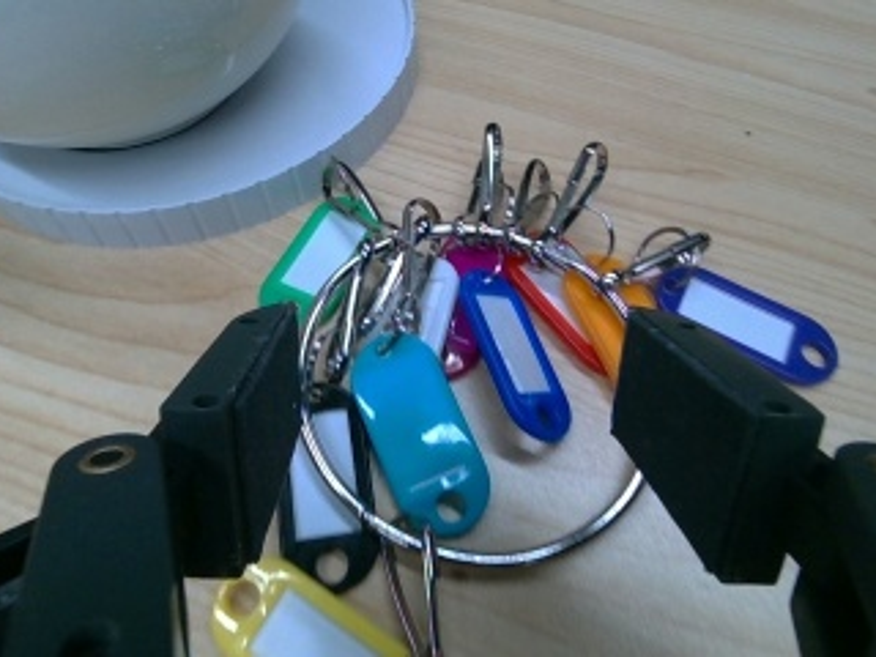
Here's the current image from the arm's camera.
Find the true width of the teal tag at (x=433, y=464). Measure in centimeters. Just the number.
2.0
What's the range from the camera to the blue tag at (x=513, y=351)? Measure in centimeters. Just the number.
14.4
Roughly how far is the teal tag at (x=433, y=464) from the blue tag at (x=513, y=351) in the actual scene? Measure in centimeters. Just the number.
3.3
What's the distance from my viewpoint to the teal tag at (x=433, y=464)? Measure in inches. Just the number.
5.2
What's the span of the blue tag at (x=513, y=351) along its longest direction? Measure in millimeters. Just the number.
47
